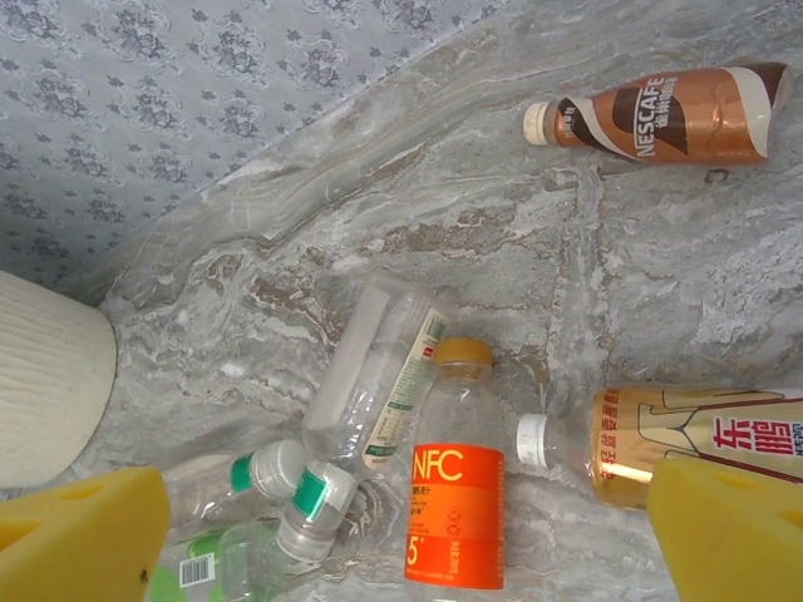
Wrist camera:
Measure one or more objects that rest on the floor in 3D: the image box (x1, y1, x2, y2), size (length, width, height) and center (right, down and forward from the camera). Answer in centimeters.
1. orange label plastic bottle: [405, 444, 504, 589], [7.4, 4.9, 6.3], [4.0, 13.0, 29.9] cm
2. gold label plastic bottle: [523, 63, 792, 164], [15.9, 4.6, 6.3], [16.0, -11.9, 33.4] cm

